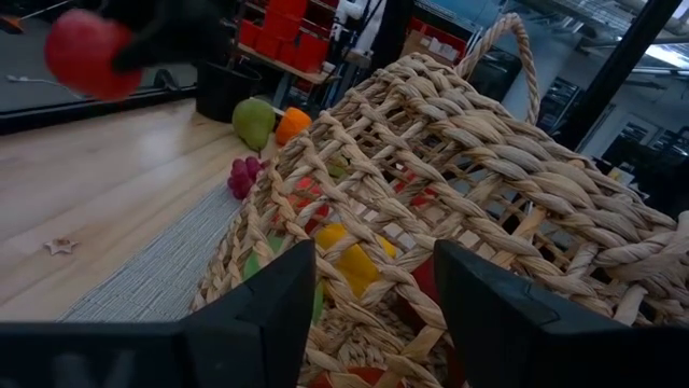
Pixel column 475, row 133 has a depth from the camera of 6 inches.
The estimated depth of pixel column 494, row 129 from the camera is 6 inches.
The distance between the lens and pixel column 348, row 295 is 5 inches.
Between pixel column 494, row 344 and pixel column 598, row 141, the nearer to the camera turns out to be pixel column 494, row 344.
